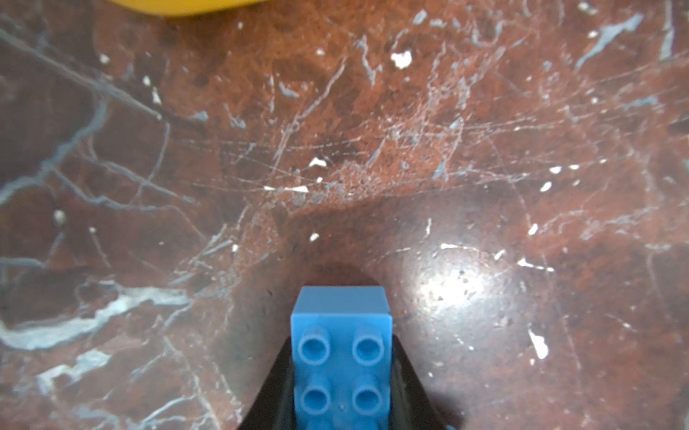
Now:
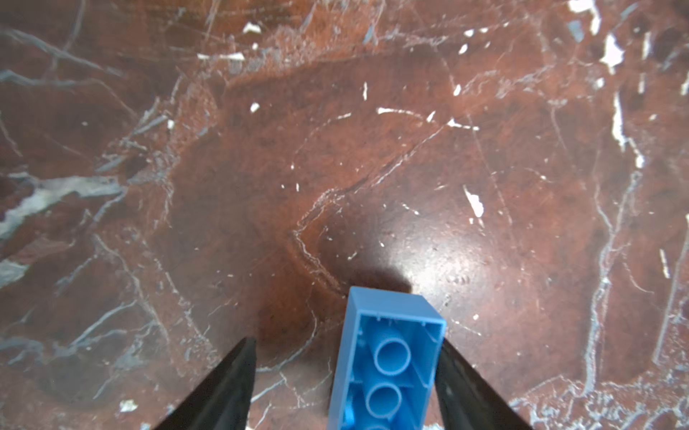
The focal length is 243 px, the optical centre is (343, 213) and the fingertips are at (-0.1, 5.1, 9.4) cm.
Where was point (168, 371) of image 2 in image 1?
out of view
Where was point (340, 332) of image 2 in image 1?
out of view
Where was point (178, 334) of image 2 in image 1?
[228, 427]
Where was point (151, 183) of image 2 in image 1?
[214, 298]
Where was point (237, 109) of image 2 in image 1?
[297, 237]
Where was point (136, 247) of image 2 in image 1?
[198, 350]
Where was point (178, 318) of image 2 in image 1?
[229, 414]
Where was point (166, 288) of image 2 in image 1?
[221, 388]
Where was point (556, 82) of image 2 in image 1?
[659, 225]
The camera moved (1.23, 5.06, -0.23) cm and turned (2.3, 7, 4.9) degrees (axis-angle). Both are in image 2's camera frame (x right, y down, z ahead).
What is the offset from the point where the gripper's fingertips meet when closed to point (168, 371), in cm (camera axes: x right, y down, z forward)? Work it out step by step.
In image 1: out of view, so can't triangulate
Depth by eye ≈ 9.9 cm
Right of the camera ≈ -7.2 cm
Down from the camera ≈ 6.1 cm
From the fingertips = (right, down, depth) − fingertips = (-7.2, 6.1, 9.9) − (-0.1, 5.1, 9.4) = (-7.1, 1.0, 0.5) cm
Between the fingers? no
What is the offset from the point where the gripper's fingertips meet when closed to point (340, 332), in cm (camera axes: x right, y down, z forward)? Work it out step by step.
In image 1: out of view, so can't triangulate
Depth by eye ≈ 10.5 cm
Right of the camera ≈ -0.1 cm
Down from the camera ≈ 4.8 cm
From the fingertips = (right, down, depth) − fingertips = (-0.1, 4.8, 10.5) − (-0.1, 5.1, 9.4) = (0.0, -0.3, 1.1) cm
Between the fingers? maybe
